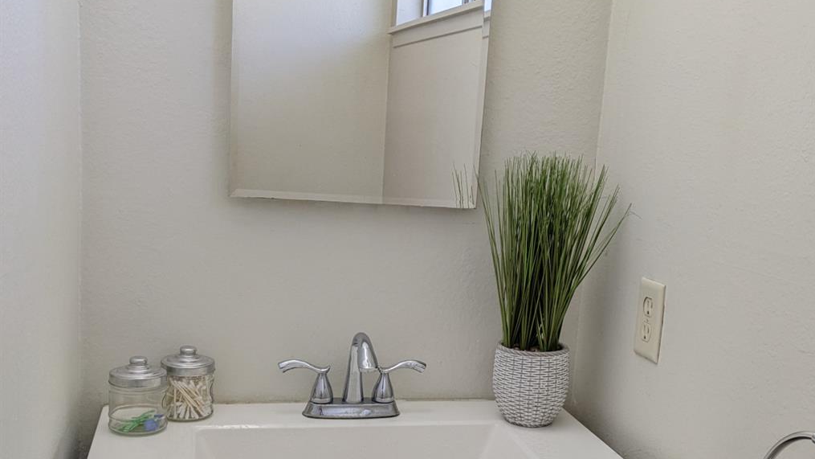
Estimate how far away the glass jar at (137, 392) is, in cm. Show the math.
Opposite edges: (137, 357), (137, 436)
Real span ≈ 11.7 cm
Span in pixels = 436 - 357 = 79 px
Focal length ≈ 940 px
Distance = focal length * real span / span in pixels = 940 * 11.7 / 79 = 139.2 cm
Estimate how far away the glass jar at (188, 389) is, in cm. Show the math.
Opposite edges: (188, 346), (188, 422)
Real span ≈ 11.9 cm
Span in pixels = 422 - 346 = 76 px
Distance = focal length * real span / span in pixels = 940 * 11.9 / 76 = 147.2 cm
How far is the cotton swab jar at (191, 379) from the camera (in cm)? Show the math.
Opposite edges: (188, 346), (188, 422)
Real span ≈ 11.9 cm
Span in pixels = 422 - 346 = 76 px
Distance = focal length * real span / span in pixels = 940 * 11.9 / 76 = 147.2 cm
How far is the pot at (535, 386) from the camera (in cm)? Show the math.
Opposite edges: (530, 351), (530, 428)
Real span ≈ 12.8 cm
Span in pixels = 428 - 351 = 77 px
Distance = focal length * real span / span in pixels = 940 * 12.8 / 77 = 156.3 cm
